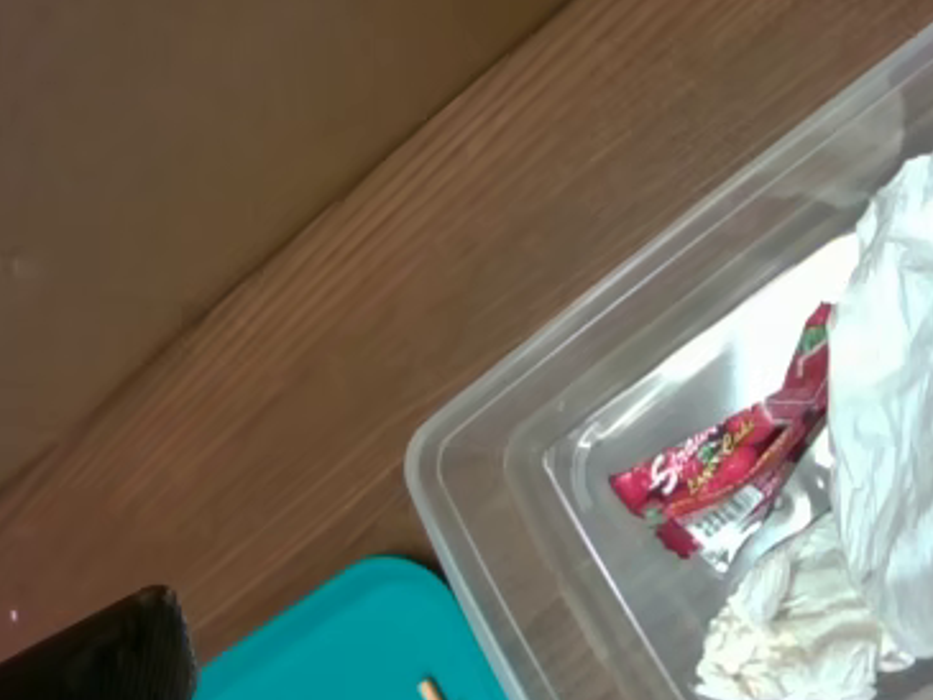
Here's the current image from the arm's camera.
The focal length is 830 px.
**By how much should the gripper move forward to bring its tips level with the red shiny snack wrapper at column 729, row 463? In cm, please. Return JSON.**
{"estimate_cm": 20.6}

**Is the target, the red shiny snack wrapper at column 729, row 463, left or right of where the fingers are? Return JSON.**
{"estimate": "right"}

